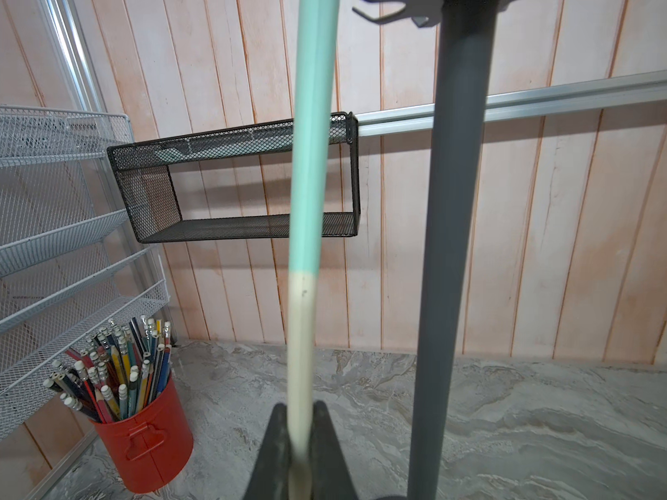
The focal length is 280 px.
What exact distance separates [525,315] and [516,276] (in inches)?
2.74

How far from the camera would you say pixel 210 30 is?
16.42 inches

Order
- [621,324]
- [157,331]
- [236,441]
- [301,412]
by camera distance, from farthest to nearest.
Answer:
[621,324], [236,441], [157,331], [301,412]

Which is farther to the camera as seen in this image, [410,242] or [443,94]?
[410,242]

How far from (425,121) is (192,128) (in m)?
0.376

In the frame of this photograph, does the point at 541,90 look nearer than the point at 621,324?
Yes

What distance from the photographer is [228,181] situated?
49.5 cm

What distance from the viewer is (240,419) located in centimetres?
40.9

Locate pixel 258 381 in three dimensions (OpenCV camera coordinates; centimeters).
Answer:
(-13.2, 21.4, 47.5)

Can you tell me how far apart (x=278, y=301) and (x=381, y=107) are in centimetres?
36.8

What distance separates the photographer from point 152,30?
42.0cm

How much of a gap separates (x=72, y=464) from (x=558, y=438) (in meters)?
0.650

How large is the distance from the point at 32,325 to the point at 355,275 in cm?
49.0

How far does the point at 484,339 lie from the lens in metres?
0.522

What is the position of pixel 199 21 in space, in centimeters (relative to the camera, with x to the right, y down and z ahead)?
(-20.5, -32.5, 41.4)

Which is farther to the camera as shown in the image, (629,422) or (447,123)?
(629,422)

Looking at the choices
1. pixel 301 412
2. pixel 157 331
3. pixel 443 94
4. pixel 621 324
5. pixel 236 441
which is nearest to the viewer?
pixel 301 412

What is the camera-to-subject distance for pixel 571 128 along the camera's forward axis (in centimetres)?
41.3

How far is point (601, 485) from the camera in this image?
0.328 m

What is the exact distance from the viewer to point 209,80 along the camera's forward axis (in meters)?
0.440

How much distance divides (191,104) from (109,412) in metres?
0.432

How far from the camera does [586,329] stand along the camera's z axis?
19.45 inches

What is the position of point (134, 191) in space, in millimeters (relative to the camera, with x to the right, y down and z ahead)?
(-293, -80, 387)
